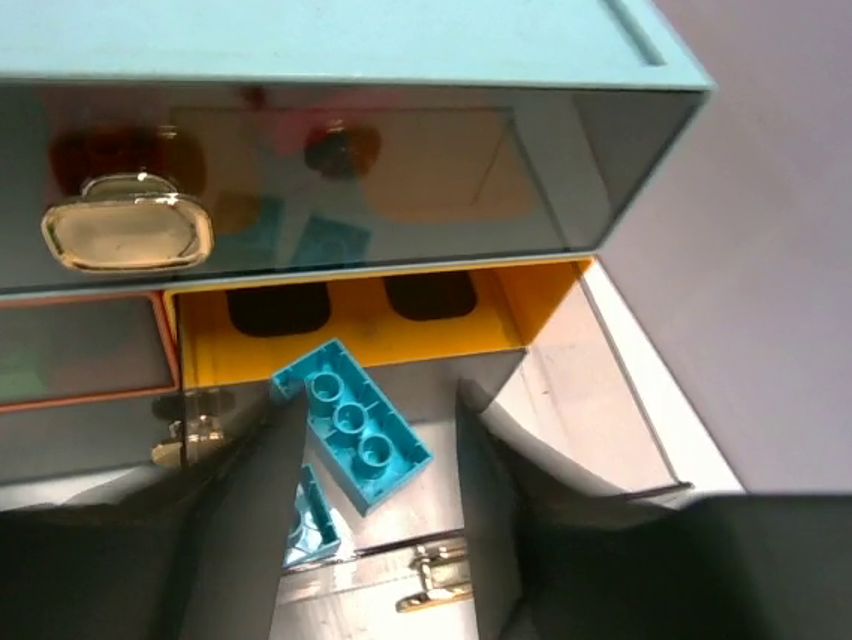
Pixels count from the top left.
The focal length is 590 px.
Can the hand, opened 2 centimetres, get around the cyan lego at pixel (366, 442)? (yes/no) No.
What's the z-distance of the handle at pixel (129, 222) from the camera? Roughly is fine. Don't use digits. Fourteen centimetres.
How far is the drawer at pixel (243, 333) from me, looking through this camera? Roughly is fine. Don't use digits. Twenty-six centimetres.
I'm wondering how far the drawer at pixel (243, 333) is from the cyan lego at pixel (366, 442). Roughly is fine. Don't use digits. Eight centimetres.
